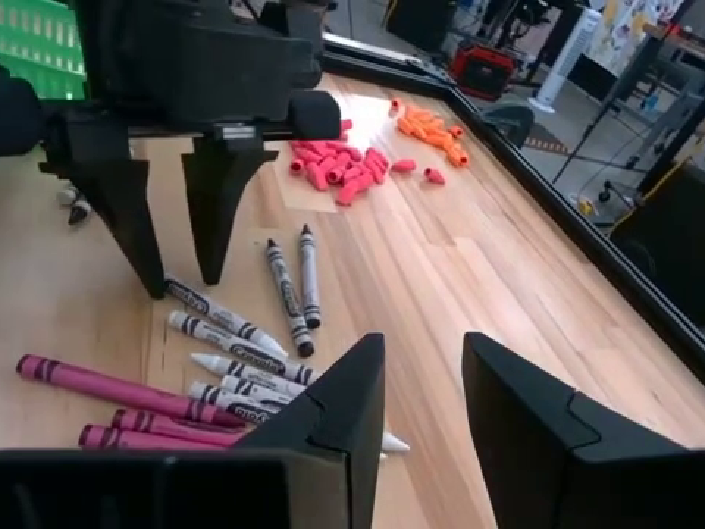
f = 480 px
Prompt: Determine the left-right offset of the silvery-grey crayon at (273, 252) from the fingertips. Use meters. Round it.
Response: Left 0.08 m.

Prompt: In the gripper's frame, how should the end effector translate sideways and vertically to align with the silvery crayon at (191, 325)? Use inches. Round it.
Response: Left 4 in, down 2 in.

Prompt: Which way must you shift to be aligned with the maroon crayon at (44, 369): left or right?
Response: Left.

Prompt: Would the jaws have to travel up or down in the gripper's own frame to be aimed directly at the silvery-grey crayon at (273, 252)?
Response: Down.

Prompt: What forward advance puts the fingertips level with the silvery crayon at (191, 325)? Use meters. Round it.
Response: 0.11 m.

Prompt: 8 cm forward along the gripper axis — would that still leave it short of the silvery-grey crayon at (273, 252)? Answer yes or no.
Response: Yes.

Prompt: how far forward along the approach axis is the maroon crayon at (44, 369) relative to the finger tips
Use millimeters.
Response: 66 mm.

